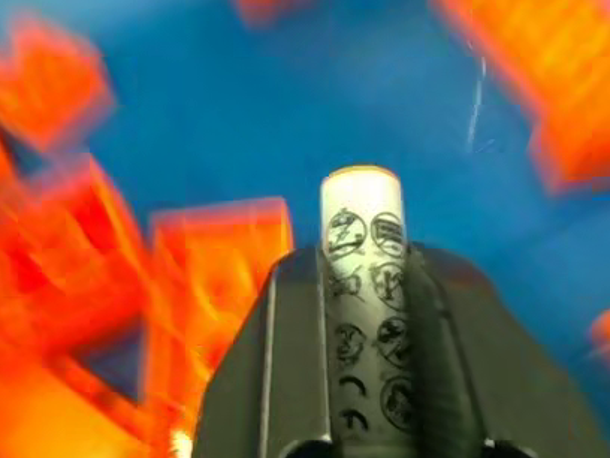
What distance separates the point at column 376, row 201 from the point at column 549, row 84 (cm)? 7.8
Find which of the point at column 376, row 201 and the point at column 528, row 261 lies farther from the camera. point at column 528, row 261
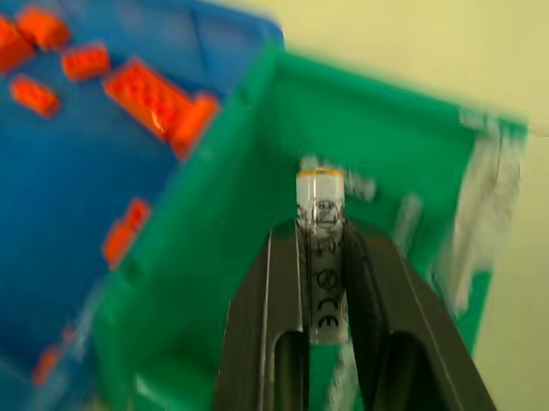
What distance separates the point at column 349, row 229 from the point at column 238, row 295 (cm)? 3.4
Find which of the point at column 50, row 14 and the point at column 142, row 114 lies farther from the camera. point at column 50, row 14
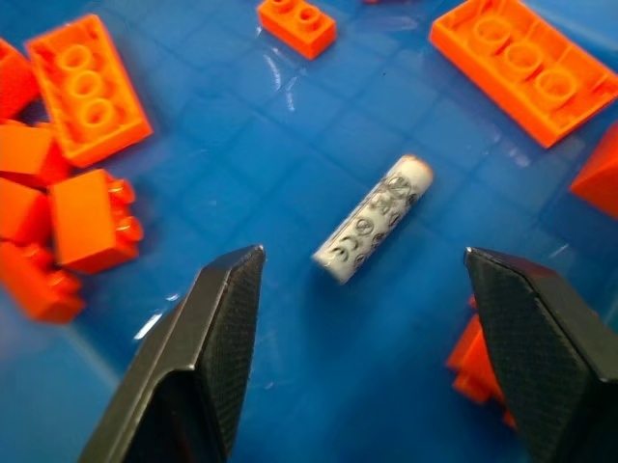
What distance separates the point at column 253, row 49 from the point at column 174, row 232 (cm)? 9.0
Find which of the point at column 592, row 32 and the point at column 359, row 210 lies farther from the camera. point at column 592, row 32
